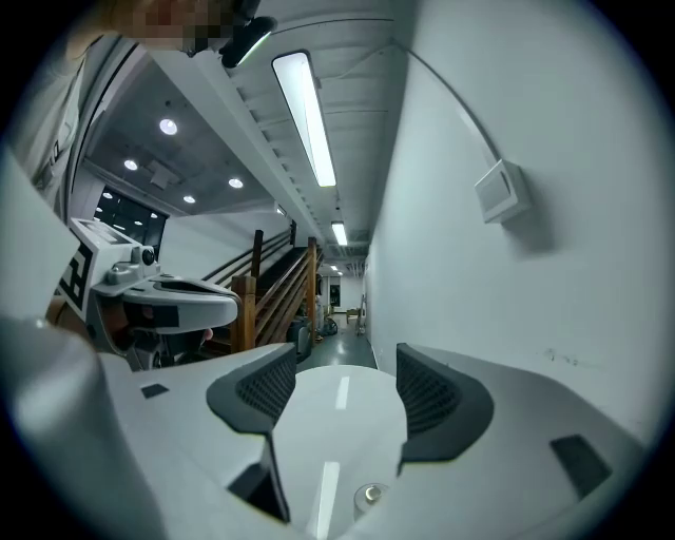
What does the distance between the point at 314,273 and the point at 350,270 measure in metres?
1.562

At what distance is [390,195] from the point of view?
1249 millimetres

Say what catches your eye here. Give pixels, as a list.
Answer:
- container (368, 495)

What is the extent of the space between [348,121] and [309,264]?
8.473 feet

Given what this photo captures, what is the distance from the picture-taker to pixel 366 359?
2.586 metres

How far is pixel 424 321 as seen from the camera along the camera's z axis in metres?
0.616

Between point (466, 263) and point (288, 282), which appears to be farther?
point (288, 282)

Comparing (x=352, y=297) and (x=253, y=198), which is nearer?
(x=253, y=198)

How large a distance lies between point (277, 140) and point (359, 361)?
328.8 centimetres

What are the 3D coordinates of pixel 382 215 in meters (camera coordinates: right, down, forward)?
(0.483, -0.593, 1.718)

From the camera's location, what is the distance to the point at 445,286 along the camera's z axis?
0.456 metres

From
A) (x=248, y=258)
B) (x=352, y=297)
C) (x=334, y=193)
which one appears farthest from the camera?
(x=352, y=297)

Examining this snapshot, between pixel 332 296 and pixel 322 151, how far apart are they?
3863 millimetres

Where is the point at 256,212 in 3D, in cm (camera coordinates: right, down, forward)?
(-208.0, -140.6, 364.4)

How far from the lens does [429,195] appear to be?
0.537 meters

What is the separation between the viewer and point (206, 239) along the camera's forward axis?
7.307ft

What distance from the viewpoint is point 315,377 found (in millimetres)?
692

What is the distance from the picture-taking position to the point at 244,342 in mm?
1130
